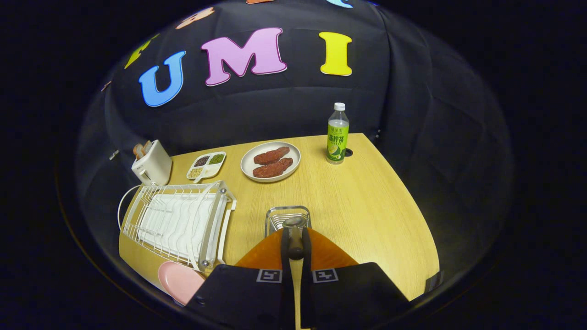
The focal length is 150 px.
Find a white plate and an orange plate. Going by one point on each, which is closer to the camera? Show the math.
White plate: pixel (270, 161), depth ≈ 48.2 cm
Orange plate: pixel (330, 254), depth ≈ 8.6 cm
Comparison: 8.6 < 48.2
Answer: orange plate
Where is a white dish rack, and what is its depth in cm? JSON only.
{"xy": [176, 220], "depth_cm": 30.7}
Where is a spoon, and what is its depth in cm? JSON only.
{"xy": [296, 256], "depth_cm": 9.6}
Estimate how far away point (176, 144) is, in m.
0.626
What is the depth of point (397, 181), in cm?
38.5
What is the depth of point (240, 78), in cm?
48.9
